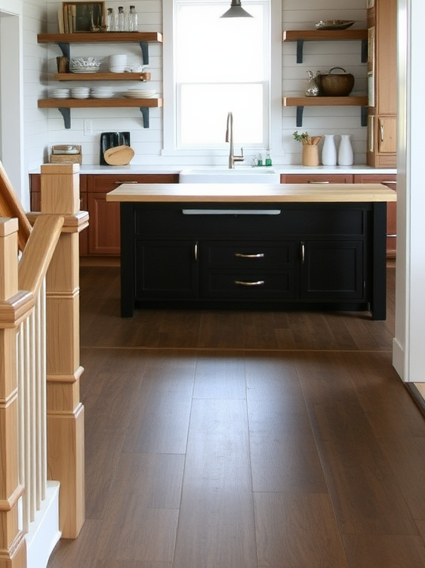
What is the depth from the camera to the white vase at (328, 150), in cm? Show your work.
Opposite edges: (330, 134), (330, 166)
Real span across the view ≈ 28.9 cm
Span in pixels = 166 - 134 = 32 px
Focal length ≈ 910 px
Depth = focal length · real span / span in pixels = 910 · 28.9 / 32 = 821.8 cm
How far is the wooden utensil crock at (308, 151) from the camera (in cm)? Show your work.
Opposite edges: (307, 132), (307, 166)
Real span across the view ≈ 31.6 cm
Span in pixels = 166 - 132 = 34 px
Depth = focal length · real span / span in pixels = 910 · 31.6 / 34 = 845.8 cm
